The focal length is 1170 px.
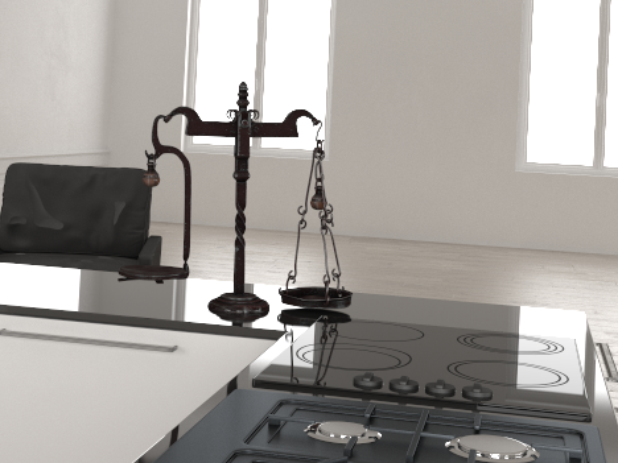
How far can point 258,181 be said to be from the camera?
13334 mm

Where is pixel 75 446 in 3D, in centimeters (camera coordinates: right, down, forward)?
(-47, 43, 239)

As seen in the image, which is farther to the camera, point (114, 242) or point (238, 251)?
point (114, 242)

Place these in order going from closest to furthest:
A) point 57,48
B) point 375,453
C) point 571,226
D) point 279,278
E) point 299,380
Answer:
1. point 375,453
2. point 299,380
3. point 279,278
4. point 57,48
5. point 571,226

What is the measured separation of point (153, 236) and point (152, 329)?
4.24 meters

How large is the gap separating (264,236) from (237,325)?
1023 centimetres

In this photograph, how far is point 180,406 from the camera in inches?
92.3

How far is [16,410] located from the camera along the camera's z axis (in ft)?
7.91

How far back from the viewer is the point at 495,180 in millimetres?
12844

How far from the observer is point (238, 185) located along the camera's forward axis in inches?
98.2

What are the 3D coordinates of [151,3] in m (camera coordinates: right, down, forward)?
(-1.84, -2.66, 13.39)

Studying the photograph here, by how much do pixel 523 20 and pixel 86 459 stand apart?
36.5 ft

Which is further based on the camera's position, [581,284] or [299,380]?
[581,284]

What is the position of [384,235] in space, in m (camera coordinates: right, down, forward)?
(0.84, 0.03, 13.12)

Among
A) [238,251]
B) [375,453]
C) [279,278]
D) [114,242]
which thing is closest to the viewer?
[375,453]

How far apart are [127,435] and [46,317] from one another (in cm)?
29

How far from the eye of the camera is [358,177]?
516 inches

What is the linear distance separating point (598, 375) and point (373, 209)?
11.1 meters

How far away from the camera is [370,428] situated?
1.58 m

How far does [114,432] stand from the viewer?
237 centimetres

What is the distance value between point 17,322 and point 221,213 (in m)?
11.1

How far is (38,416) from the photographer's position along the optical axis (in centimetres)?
240

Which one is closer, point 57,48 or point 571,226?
point 57,48
